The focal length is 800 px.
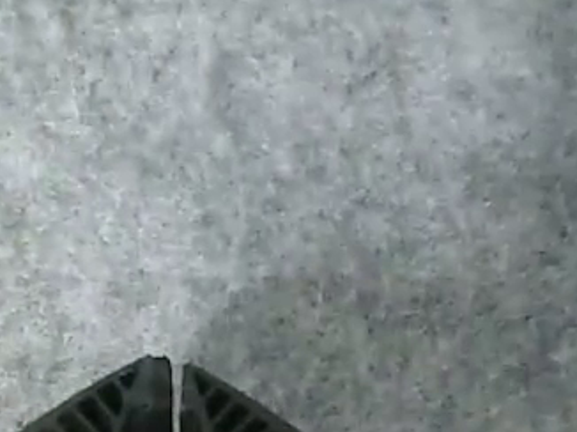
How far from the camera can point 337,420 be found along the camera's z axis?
0.133 m

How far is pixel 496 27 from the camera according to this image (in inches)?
5.49

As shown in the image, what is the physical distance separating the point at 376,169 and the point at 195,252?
0.034 meters

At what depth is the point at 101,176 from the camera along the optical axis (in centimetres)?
14.2

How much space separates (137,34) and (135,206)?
0.031 meters

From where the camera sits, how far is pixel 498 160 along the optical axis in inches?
5.37

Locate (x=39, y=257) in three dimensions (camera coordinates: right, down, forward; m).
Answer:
(-0.045, 0.007, 0.141)

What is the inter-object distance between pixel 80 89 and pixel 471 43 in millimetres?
69

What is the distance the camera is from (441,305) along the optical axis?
13.4cm

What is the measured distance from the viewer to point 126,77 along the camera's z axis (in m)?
0.143

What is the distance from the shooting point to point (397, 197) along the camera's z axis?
0.137 metres

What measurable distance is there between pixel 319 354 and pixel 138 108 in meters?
0.054

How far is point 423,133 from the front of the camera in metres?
0.138

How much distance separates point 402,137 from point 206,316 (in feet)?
0.149

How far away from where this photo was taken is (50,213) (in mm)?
142

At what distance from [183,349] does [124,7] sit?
0.063 metres

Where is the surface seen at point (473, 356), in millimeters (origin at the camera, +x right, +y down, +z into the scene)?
(30, 23, 133)

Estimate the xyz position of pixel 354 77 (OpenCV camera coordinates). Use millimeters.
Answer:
(11, -24, 140)
